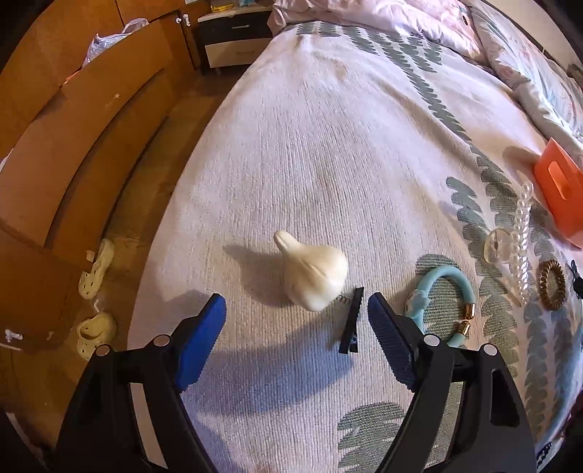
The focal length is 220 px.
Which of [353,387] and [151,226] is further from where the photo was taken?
[151,226]

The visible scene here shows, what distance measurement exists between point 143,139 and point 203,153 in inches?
29.19

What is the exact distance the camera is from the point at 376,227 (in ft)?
0.479

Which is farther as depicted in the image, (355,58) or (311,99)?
(355,58)

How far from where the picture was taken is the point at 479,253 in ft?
0.467

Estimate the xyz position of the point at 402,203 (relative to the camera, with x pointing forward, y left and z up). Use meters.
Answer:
(0.155, -0.083, 0.025)

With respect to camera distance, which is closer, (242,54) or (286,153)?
(286,153)

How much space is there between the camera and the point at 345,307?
0.125m

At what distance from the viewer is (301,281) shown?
3.82 inches

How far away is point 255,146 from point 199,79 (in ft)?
4.574

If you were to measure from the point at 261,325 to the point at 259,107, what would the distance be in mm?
218

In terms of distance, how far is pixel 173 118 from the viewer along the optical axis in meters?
0.901

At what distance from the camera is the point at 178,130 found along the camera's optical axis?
862 mm

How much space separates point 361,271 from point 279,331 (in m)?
0.061

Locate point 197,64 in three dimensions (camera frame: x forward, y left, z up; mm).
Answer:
(986, 584, 1058)

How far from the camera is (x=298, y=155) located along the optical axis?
17.7cm

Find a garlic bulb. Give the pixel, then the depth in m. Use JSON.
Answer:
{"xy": [315, 274], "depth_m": 0.095}

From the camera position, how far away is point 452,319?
123 mm
